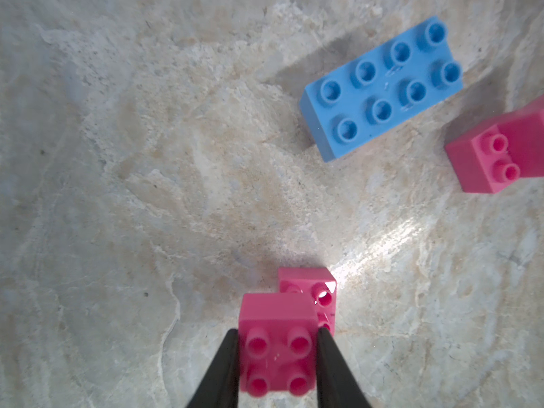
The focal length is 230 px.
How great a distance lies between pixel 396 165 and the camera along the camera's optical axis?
0.455 feet

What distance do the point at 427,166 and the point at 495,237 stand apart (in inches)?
2.54

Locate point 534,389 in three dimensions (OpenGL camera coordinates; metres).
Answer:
(0.184, -0.121, -0.153)

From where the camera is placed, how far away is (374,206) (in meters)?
0.140

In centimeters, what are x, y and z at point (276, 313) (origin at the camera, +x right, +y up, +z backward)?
(0.2, -4.0, -9.0)

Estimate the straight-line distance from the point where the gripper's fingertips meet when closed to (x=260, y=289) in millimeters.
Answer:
49

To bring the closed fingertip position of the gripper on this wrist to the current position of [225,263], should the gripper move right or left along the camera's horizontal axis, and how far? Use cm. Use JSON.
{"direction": "left", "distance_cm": 3.1}

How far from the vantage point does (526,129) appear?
4.26 inches

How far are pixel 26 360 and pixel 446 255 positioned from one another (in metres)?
0.269

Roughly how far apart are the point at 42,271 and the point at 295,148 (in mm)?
164

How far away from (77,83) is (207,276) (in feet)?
0.411

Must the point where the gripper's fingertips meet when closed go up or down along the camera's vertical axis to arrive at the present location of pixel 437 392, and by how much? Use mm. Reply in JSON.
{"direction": "down", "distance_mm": 68}

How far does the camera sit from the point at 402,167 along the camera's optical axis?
0.139 metres

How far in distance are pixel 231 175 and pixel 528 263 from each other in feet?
0.659

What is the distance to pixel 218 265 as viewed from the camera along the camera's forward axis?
0.140 meters

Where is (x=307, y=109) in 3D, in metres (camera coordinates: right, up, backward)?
(0.017, 0.041, -0.106)

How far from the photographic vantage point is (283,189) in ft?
0.452

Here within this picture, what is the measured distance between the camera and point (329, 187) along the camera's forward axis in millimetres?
139

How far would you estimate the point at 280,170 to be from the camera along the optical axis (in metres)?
0.137

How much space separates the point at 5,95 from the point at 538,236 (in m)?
0.330

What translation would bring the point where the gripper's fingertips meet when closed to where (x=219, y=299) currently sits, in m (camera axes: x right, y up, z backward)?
(-0.035, -0.004, -0.047)

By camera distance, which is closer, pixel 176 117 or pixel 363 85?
pixel 363 85

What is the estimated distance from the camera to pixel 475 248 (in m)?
0.144

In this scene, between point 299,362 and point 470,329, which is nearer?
point 299,362
